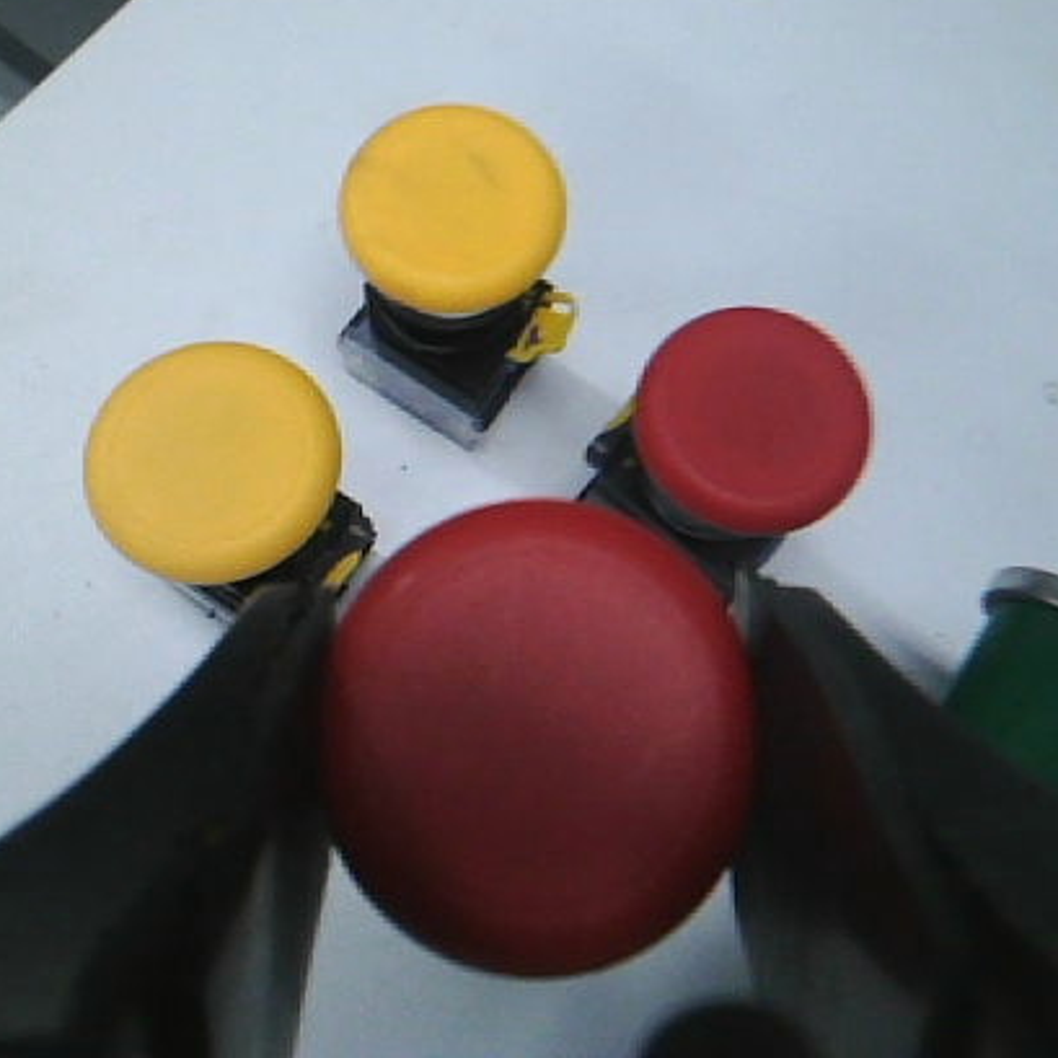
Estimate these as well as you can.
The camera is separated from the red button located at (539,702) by 10.5 centimetres.
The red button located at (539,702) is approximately 3.6 centimetres in width.
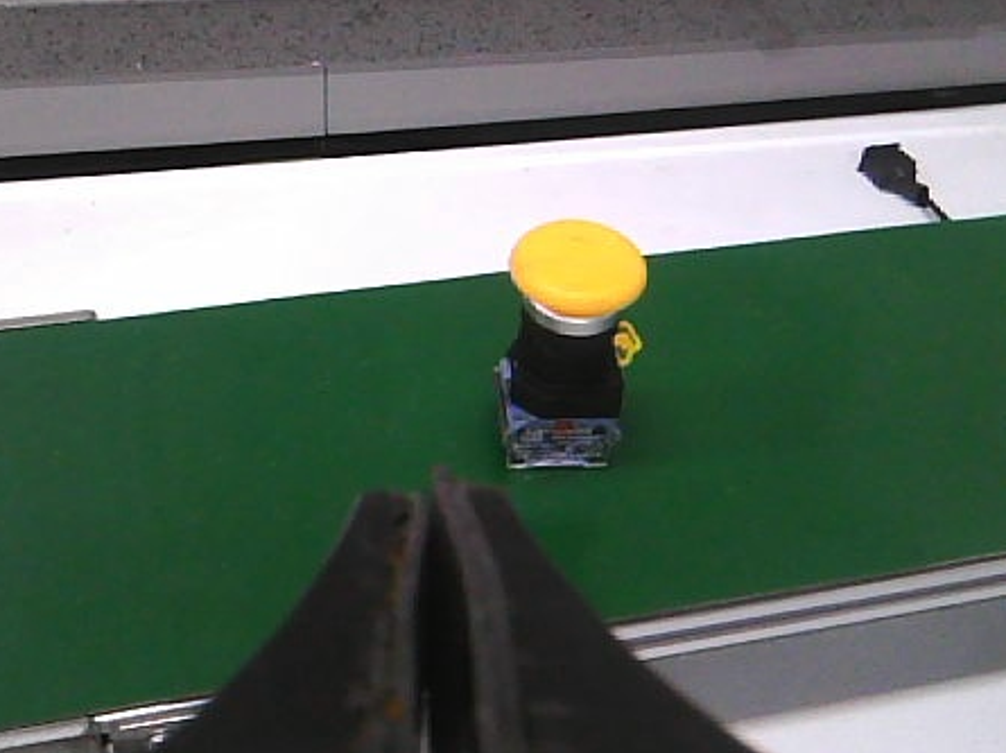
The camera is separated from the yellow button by 30.4 centimetres.
